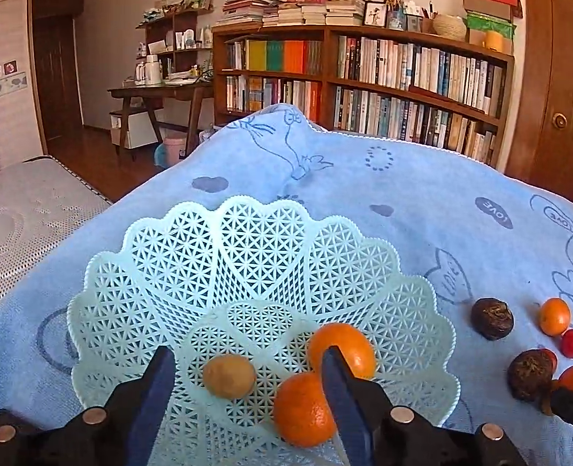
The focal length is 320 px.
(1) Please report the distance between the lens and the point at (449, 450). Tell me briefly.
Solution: Seen from the camera, the point at (449, 450) lies at a depth of 6.0 cm.
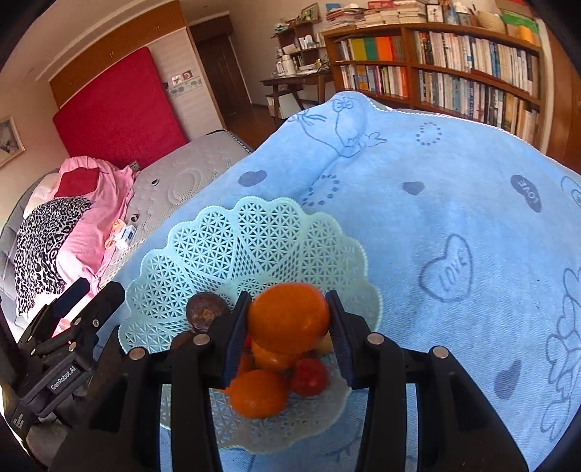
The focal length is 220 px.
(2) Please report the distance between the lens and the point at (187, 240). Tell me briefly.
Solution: Seen from the camera, the point at (187, 240) lies at a depth of 21.6 cm.
